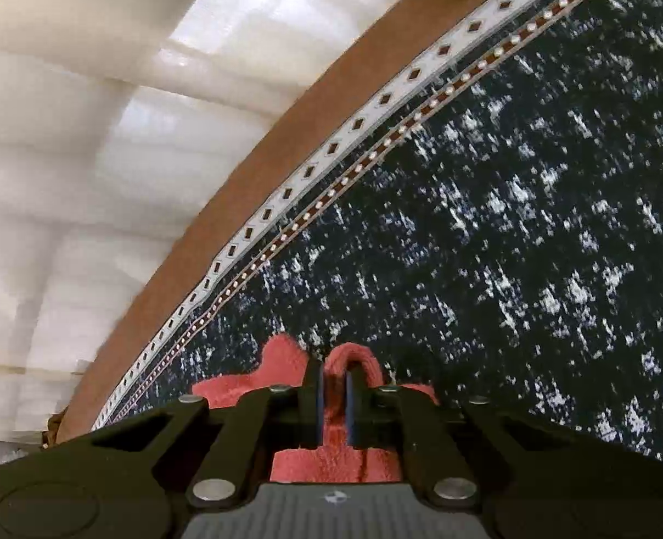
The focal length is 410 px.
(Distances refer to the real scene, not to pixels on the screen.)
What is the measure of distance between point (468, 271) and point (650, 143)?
89 millimetres

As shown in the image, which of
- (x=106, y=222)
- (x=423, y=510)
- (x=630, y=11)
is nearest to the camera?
(x=423, y=510)

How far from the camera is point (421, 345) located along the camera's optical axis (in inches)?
6.37

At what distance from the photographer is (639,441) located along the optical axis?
3.65 inches

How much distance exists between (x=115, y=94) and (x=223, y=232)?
0.141m

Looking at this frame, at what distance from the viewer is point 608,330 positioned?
110mm

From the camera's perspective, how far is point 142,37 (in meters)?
0.231

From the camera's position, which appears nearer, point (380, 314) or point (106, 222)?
point (380, 314)

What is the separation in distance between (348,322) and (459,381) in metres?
0.065

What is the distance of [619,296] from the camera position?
0.110 meters

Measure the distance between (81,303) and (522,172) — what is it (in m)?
0.481

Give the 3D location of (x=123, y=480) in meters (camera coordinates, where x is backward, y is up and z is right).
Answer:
(-0.054, -0.034, -0.034)

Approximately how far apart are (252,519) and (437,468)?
0.031m

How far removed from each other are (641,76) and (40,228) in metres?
0.463

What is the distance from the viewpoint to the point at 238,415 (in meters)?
0.084

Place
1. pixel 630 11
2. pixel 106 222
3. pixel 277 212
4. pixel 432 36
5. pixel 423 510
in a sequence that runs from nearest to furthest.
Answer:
1. pixel 423 510
2. pixel 630 11
3. pixel 432 36
4. pixel 277 212
5. pixel 106 222

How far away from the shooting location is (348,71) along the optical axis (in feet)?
0.847

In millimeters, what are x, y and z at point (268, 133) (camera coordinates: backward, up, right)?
(-316, 109, -51)

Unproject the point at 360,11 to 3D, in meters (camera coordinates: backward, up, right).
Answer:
(-0.253, 0.185, 0.020)

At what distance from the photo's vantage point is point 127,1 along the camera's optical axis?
20.6cm

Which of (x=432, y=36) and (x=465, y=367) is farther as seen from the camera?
(x=432, y=36)

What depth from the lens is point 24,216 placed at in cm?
31.3
